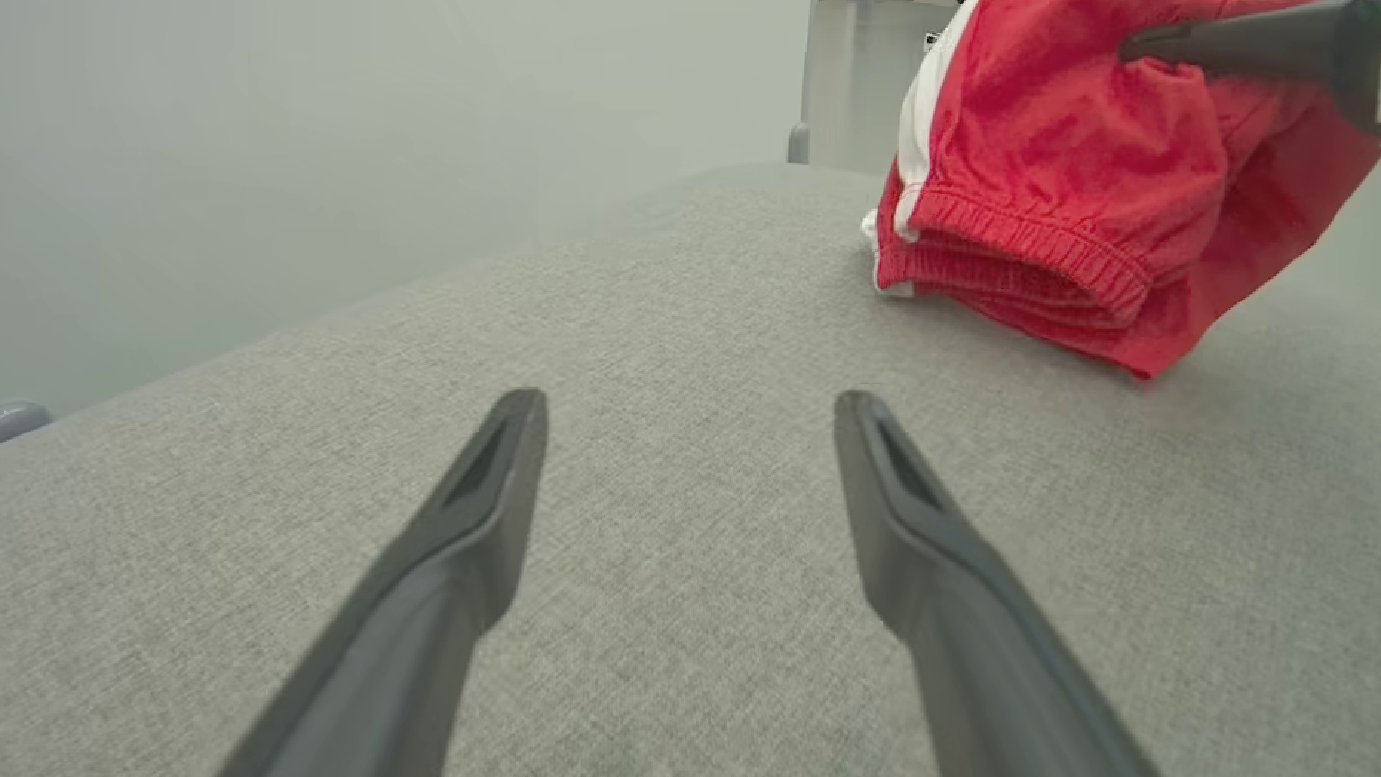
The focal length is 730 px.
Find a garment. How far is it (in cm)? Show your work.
Pixel: (1085, 175)
Endpoints: (914, 83), (1329, 222)
Size in the image = √((1329 − 914)² + (222 − 83)²) = 438 px
True size ≈ 15.8 cm
Depth = focal length × true size / size in the image = 730 × 15.8 / 438 = 26.3 cm
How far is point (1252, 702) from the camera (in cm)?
16.3
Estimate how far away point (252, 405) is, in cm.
26.5
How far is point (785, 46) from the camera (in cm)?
99.0
